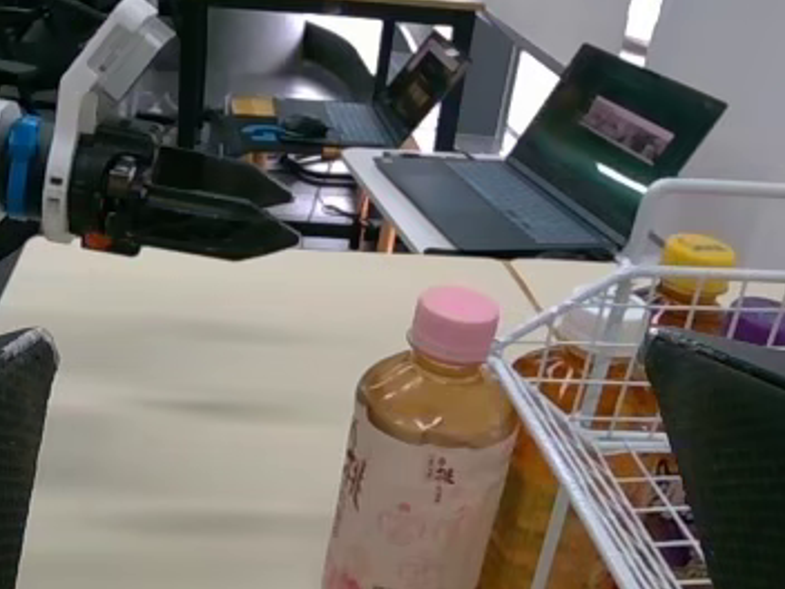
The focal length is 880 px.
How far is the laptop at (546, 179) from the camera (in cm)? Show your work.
True span ~ 38.2 cm
Opposite edges: (446, 236), (699, 94)
Apparent span = sqrt((699 - 446)**2 + (236 - 94)**2) = 290 px
Distance = focal length * true span / apparent span = 880 * 38.2 / 290 = 115.9 cm
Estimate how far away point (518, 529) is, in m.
0.347
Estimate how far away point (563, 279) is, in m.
0.717
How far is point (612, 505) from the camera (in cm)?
21.2
